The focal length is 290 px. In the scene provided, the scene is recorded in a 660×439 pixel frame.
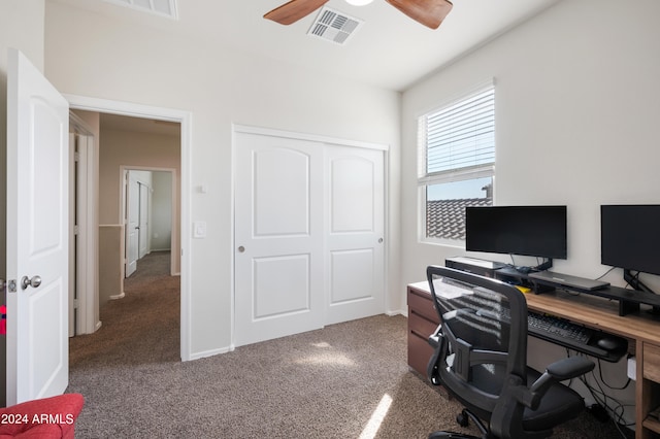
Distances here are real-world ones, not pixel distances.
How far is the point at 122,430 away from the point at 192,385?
48cm

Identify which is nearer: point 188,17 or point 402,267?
point 188,17

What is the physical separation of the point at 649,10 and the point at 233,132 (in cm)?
290

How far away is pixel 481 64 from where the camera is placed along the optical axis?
8.47 feet

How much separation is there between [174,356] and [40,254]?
1.37 m

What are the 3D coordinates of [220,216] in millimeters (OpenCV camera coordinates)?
(-982, -23, 2584)

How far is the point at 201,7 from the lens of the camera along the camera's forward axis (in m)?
2.10

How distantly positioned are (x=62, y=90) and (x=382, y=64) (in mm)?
2650

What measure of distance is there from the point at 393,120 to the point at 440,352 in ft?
9.15

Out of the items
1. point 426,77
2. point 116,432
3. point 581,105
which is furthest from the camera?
point 426,77

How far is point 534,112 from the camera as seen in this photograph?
2180mm

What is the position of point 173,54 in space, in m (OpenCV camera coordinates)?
(-1.31, -1.38, 2.42)

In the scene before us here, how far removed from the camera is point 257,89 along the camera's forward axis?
2752 millimetres

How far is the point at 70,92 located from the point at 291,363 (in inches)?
105

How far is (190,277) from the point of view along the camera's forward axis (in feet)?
8.07

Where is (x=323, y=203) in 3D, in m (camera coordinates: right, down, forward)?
(-0.07, -0.17, 3.13)

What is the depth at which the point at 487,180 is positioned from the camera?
2611 mm

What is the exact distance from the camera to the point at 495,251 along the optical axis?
224 cm

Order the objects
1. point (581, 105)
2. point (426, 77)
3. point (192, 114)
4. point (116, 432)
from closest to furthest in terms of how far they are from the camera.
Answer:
point (116, 432) < point (581, 105) < point (192, 114) < point (426, 77)

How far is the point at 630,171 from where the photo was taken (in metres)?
1.70

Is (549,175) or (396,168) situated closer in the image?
(549,175)

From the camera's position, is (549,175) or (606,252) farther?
(549,175)

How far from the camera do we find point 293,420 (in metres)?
1.74
